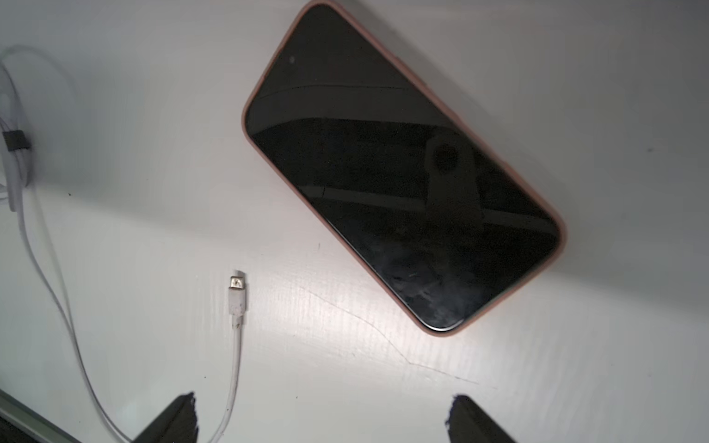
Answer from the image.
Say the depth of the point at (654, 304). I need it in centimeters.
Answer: 13.7 cm.
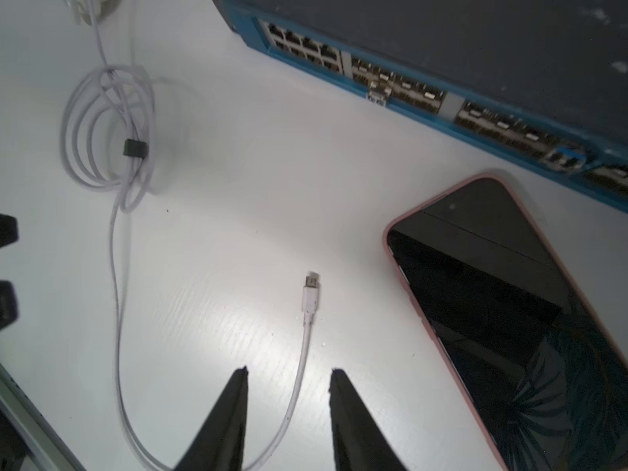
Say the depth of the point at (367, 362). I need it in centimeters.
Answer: 18.1 cm.
